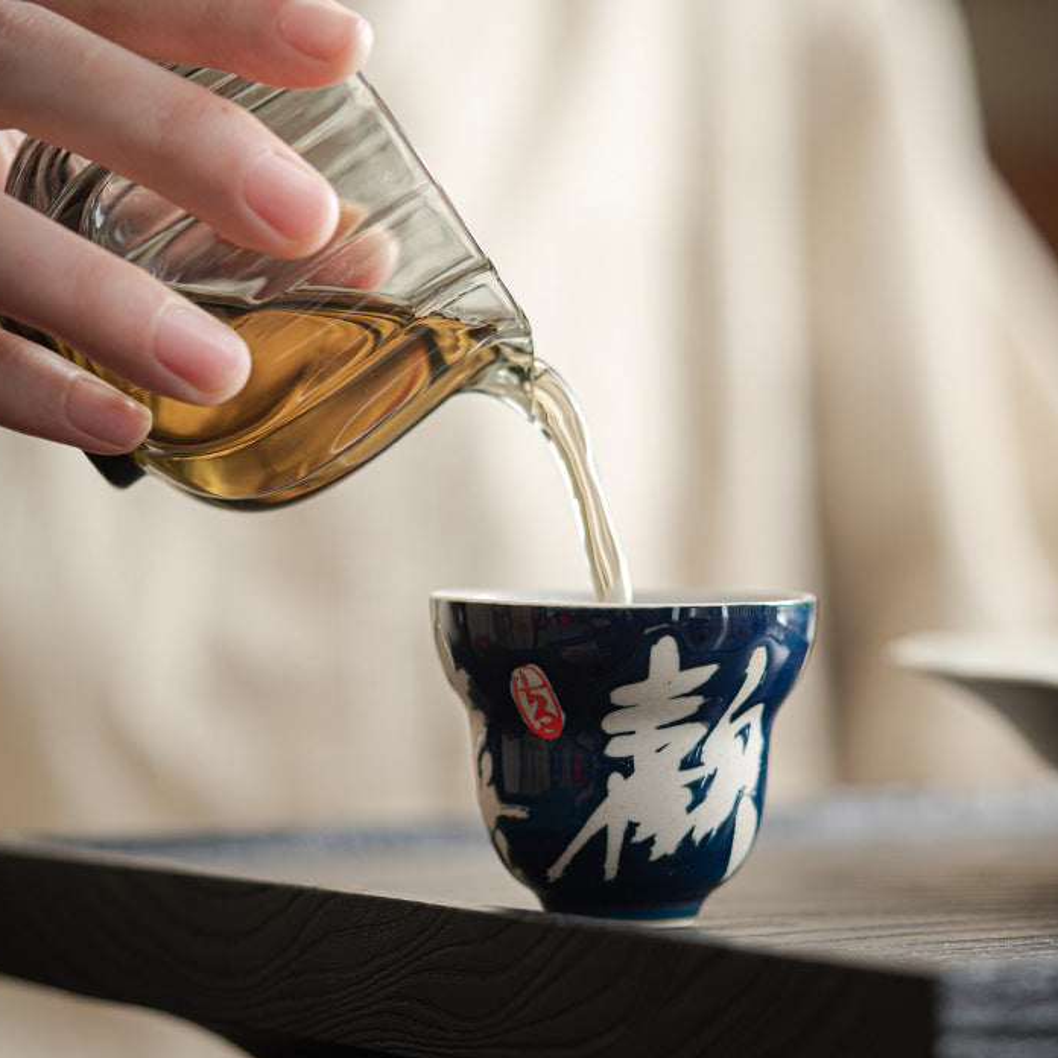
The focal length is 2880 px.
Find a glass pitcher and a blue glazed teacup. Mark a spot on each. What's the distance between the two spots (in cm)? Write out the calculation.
Glass pitcher: at (307, 309), depth ≈ 48.1 cm
Blue glazed teacup: at (620, 738), depth ≈ 46.6 cm
Offset in the image plane ≈ 8.8 cm
Depth offset = 48.1 - 46.6 = 1.5 cm
Total distance = sqrt(offset in the image plane^2 + depth offset^2) = sqrt(8.8^2 + 1.5^2) = 8.9 cm
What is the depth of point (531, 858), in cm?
47.4
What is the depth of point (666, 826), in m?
0.47
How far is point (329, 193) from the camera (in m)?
0.47
